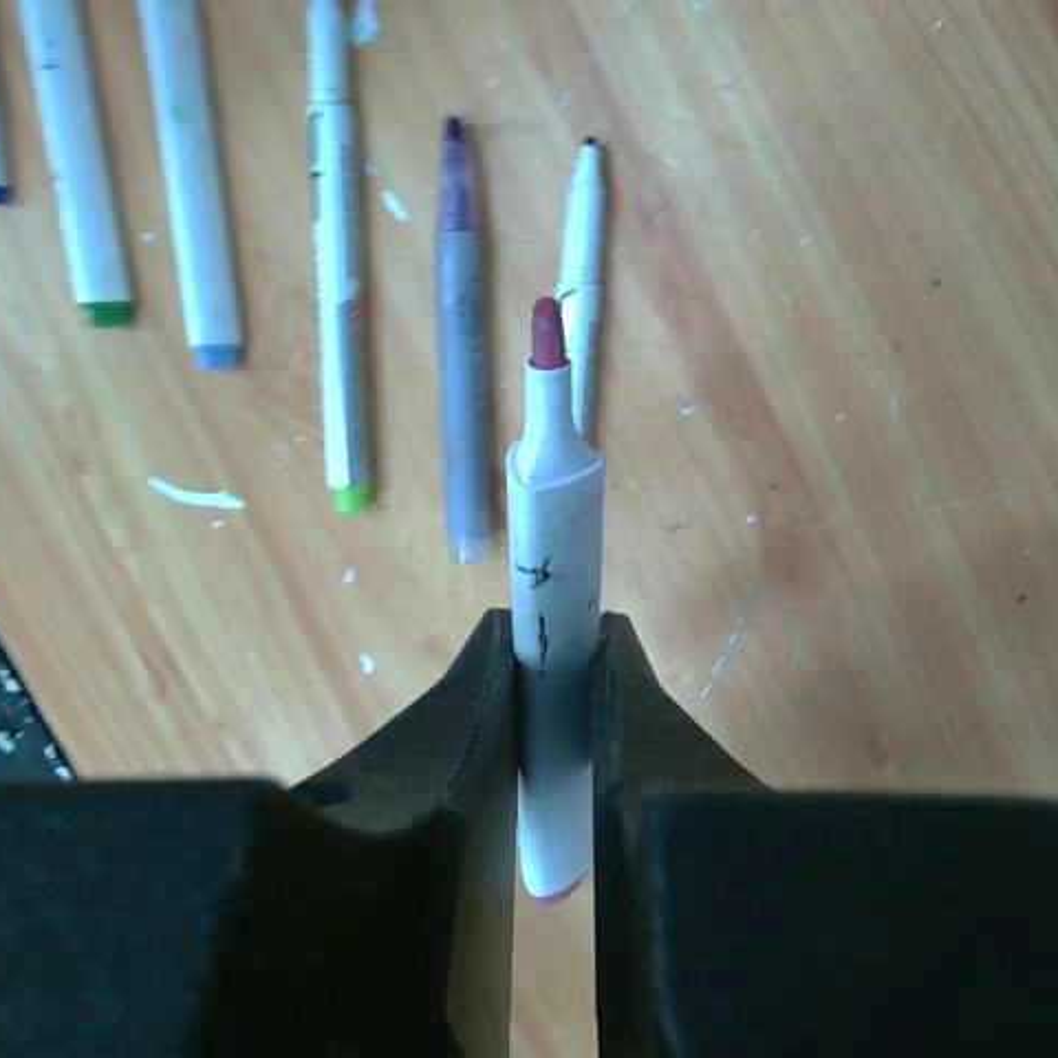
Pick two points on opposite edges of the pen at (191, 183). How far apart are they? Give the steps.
Real span ≈ 1.4 cm
Endpoints: (165, 187), (222, 180)
Apparent span = √((222 - 165)² + (187 - 180)²) = 57 px
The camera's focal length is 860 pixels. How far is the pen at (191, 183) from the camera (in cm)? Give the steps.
Depth = focal length × real span / apparent span = 860 × 1.4 / 57 = 21.1 cm
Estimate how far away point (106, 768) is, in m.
0.295
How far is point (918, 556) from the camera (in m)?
0.192
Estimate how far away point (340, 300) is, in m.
0.212
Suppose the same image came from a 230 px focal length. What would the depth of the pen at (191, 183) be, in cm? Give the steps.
Depth = focal length × real span / apparent span = 230 × 1.4 / 57 = 5.6 cm
